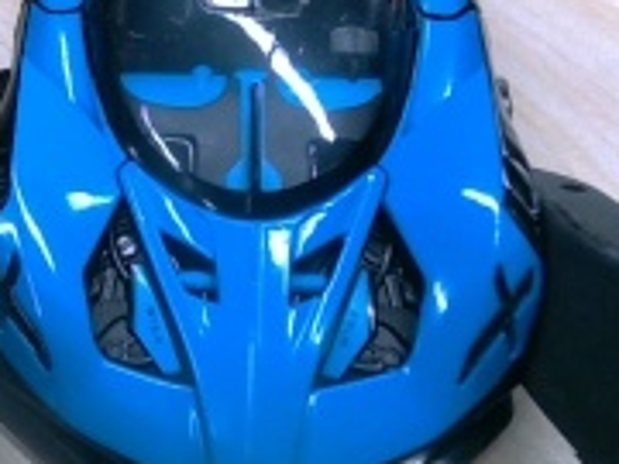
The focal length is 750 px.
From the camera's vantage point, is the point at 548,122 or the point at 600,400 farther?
the point at 548,122

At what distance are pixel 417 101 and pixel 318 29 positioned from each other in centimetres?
1.3

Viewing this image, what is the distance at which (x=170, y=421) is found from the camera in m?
0.07

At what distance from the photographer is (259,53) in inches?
3.09

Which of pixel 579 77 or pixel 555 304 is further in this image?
pixel 579 77

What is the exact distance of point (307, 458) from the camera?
7.2 cm

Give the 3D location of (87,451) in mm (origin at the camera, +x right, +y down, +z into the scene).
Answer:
(-22, 21, 72)

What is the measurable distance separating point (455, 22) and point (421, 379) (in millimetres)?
40

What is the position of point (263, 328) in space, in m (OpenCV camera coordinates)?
(-0.005, 0.009, 0.073)

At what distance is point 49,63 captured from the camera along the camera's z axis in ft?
0.25

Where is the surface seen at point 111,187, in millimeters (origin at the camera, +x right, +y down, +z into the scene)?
(-20, -5, 74)

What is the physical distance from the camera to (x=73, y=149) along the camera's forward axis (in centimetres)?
7.5

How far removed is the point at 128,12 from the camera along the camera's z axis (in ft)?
0.26

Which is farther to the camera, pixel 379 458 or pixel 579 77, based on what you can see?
pixel 579 77

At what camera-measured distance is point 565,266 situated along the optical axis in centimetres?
8.0

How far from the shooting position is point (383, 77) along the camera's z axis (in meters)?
0.08

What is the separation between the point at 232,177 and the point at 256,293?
1.2cm

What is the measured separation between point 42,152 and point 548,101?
8.8 cm

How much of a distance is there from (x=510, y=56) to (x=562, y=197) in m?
0.06

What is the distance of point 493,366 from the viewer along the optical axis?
3.08 inches
